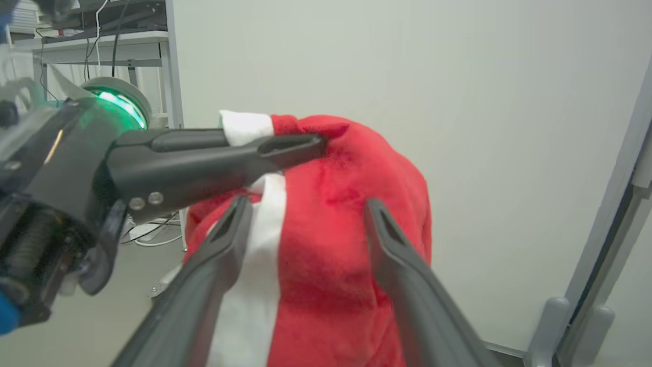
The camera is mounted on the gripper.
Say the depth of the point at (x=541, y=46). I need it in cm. It's 47.9cm away.
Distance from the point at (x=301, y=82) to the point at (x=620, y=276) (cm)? Estimated: 74.4cm.
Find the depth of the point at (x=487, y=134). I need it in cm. Close to 54.5cm.
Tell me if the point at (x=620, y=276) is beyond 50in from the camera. No
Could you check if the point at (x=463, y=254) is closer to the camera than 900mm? Yes
